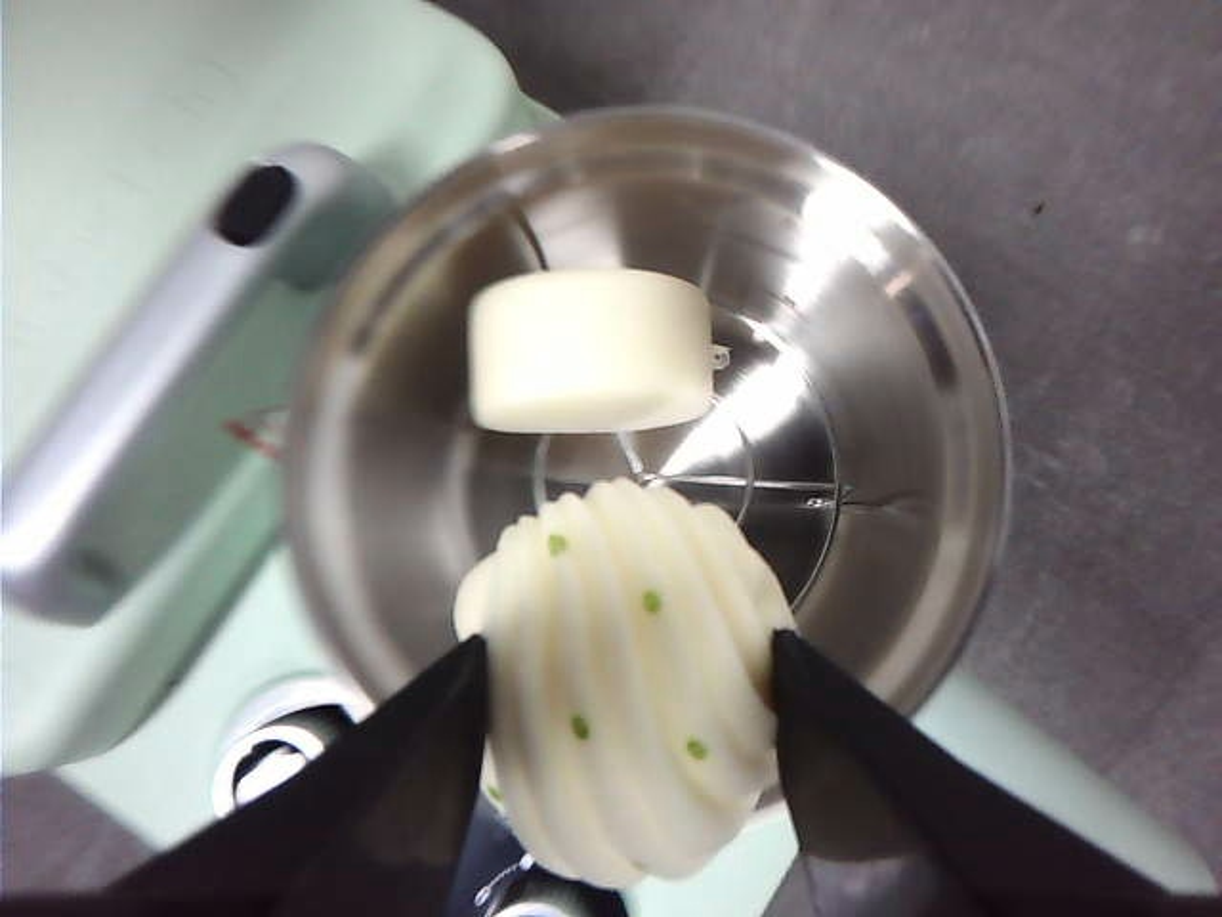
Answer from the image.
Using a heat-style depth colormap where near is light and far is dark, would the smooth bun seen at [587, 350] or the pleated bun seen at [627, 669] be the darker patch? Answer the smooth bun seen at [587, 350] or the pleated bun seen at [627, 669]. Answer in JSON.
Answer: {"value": "the smooth bun"}
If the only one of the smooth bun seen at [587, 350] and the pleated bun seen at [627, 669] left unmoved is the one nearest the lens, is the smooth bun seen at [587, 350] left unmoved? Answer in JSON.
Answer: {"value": "no"}
